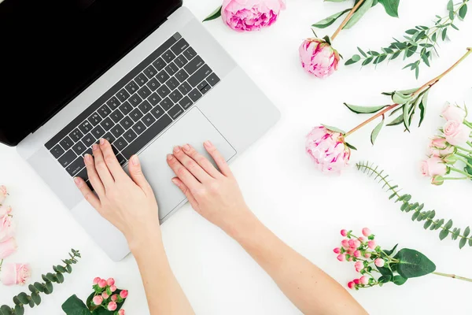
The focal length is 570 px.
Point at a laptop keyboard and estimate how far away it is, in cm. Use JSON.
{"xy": [136, 105], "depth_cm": 90.6}
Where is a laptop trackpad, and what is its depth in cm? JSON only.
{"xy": [164, 146], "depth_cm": 91.7}
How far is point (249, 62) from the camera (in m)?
0.958
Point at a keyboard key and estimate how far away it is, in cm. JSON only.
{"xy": [146, 136], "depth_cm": 90.9}
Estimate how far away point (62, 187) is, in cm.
90.2
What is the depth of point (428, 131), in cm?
97.0
